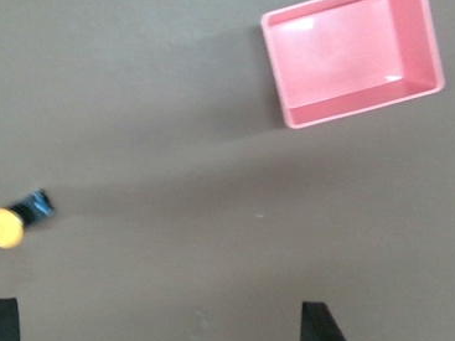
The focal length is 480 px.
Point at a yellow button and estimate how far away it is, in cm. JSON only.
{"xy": [1, 225], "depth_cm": 47.0}
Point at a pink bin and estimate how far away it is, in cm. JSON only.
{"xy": [351, 51], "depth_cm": 49.9}
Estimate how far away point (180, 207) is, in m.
0.537
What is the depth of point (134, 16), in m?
0.505
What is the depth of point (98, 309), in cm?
56.2
